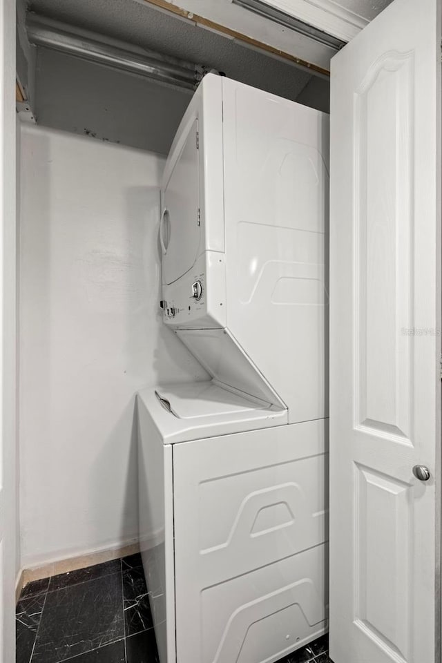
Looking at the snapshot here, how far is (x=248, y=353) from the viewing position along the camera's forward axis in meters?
1.21

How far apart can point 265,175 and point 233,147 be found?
161mm

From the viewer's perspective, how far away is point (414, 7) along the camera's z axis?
947 mm

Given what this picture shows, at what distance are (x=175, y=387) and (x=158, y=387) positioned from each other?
124mm

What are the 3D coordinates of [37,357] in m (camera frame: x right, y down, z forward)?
(-1.01, 0.14, 1.76)

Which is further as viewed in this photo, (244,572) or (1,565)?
(244,572)

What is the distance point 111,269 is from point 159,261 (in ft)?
0.97

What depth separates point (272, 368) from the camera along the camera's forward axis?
1250 mm

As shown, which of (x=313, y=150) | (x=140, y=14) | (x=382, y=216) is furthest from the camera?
(x=140, y=14)

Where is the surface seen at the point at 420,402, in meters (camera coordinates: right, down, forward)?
(0.60, 0.21, 0.96)

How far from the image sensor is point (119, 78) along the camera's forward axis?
1952 mm

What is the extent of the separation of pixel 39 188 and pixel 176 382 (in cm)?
136

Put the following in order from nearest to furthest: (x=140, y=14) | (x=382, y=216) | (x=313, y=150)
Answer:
(x=382, y=216) < (x=313, y=150) < (x=140, y=14)

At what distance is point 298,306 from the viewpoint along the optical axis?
131 cm

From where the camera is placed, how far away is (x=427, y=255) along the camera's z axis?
36.8 inches

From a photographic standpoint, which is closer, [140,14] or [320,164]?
[320,164]

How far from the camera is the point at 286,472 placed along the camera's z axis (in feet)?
4.19

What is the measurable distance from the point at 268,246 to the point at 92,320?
1.15 metres

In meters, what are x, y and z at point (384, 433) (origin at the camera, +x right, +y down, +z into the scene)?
(0.55, 0.35, 1.08)

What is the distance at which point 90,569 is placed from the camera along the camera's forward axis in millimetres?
1812

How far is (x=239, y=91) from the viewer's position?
118 centimetres

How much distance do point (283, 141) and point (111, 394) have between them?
62.2 inches
